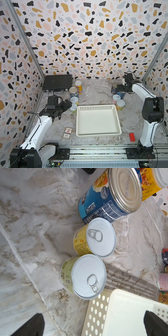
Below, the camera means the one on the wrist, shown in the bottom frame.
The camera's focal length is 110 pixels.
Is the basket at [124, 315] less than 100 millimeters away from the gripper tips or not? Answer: No.
